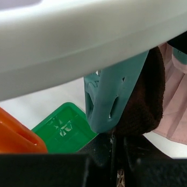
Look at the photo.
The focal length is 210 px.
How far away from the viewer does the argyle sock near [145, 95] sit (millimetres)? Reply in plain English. The argyle sock near [145, 95] lies at roughly 101 millimetres from the camera.
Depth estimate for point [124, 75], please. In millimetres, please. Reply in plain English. Looking through the camera, point [124, 75] is about 75 millimetres away.
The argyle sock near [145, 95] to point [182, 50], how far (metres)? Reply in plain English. The argyle sock near [145, 95] and point [182, 50] sit about 0.028 metres from each other.
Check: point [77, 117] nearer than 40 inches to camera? yep
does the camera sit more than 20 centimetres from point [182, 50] nope
